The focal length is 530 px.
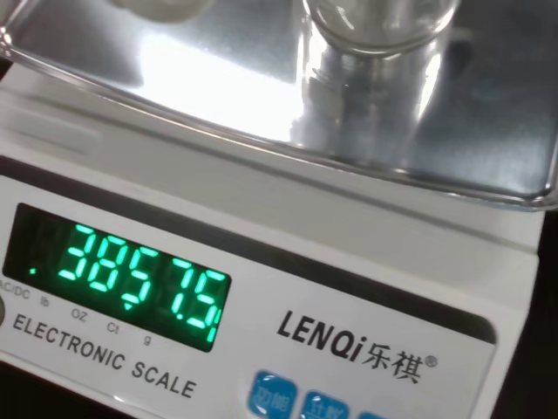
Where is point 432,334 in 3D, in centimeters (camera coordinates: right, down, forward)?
(4.2, 3.5, 15.1)

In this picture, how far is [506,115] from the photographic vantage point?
0.509 feet

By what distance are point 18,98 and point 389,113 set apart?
126mm

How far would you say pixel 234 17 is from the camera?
17.6cm

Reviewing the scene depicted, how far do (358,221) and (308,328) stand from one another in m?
0.04

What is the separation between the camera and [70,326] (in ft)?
0.58

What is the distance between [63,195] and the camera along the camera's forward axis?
0.573 ft

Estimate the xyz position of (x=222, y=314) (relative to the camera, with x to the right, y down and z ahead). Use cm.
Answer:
(-1.8, 3.2, 16.4)

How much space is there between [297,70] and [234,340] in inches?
3.39

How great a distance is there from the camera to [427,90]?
16.1 cm

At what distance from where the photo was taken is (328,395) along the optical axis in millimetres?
157

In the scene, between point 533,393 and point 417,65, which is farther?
point 533,393

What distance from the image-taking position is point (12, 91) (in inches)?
7.34

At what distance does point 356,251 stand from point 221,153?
5.4 cm

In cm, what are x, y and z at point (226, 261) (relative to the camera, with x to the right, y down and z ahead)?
(-1.7, 1.6, 16.4)

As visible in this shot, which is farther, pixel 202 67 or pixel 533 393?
pixel 533 393

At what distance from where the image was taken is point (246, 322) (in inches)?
6.40

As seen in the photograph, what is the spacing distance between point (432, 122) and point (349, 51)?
0.04 m

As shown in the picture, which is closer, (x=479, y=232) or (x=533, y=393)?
(x=479, y=232)

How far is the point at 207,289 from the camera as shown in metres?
0.17

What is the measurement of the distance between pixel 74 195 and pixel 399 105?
107 mm
